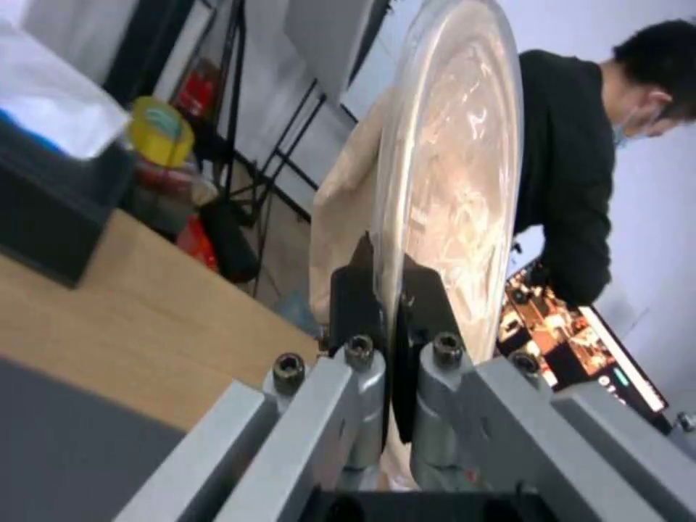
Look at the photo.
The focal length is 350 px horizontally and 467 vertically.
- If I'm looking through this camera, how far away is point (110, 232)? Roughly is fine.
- Around 0.49 m.
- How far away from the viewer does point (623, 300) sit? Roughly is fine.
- Around 3.97 m.
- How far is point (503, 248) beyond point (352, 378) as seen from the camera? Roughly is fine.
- Around 0.11 m.
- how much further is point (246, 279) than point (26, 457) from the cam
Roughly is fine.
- Around 1.70 m.
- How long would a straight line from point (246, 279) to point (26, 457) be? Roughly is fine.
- Around 1.72 m.
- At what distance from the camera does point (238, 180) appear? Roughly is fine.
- Around 2.68 m.
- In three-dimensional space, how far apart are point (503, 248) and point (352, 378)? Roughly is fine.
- Around 0.14 m.
